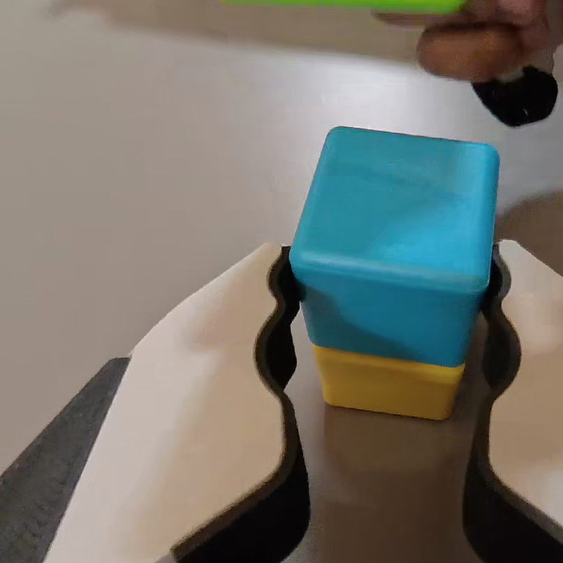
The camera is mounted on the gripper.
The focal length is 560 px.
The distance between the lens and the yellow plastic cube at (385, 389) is 15.8cm.
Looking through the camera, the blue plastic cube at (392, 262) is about 11.2cm away.
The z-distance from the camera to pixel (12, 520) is 7.4cm.
